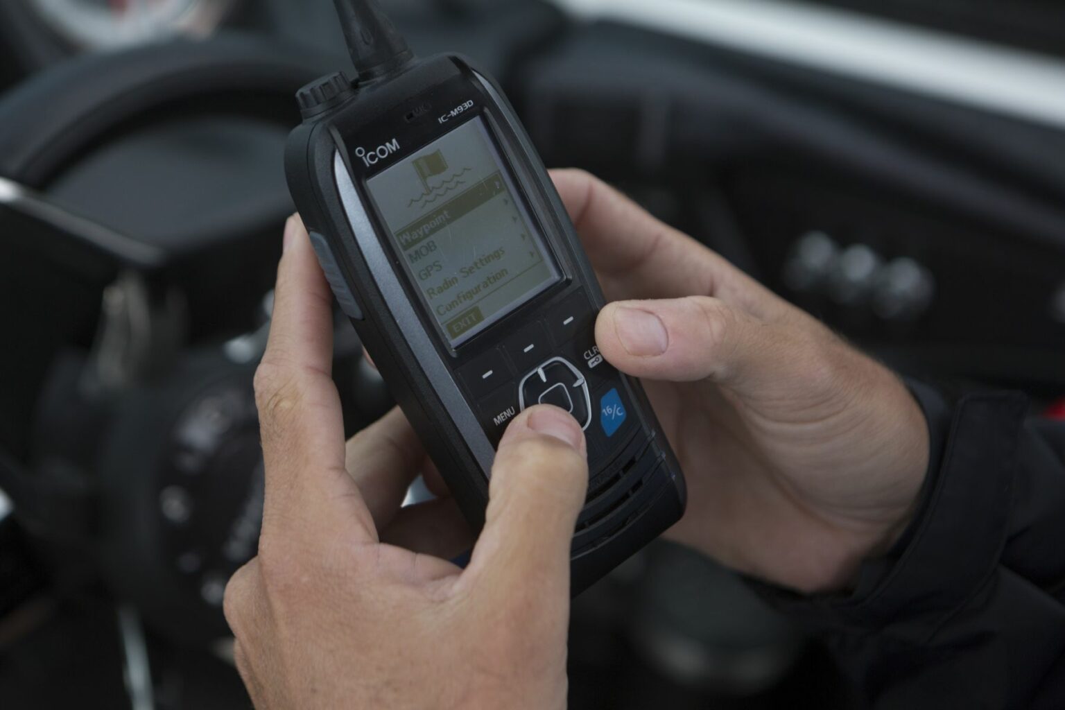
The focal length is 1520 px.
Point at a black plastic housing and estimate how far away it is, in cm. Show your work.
Position in the image: (413, 331)
Edge pixels: (349, 101), (626, 557)
Span in pixels = √((626 − 349)² + (557 − 101)²) = 534 px
Actual span ≈ 13.9 cm
Depth = focal length × actual span / span in pixels = 1520 × 13.9 / 534 = 39.6 cm
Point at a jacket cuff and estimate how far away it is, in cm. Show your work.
Position in the image: (937, 524)
Edge pixels: (852, 628), (1025, 398)
Span in pixels = √((1025 − 852)² + (628 − 398)²) = 288 px
Actual span ≈ 8.2 cm
Depth = focal length × actual span / span in pixels = 1520 × 8.2 / 288 = 43.3 cm
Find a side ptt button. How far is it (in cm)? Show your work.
Position in the image: (335, 276)
Edge pixels: (313, 232), (357, 319)
Span in pixels = √((357 − 313)² + (319 − 232)²) = 97 px
Actual span ≈ 2.5 cm
Depth = focal length × actual span / span in pixels = 1520 × 2.5 / 97 = 39.2 cm
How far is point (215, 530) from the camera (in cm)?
48.0
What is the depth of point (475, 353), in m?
0.40
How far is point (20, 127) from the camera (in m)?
0.44
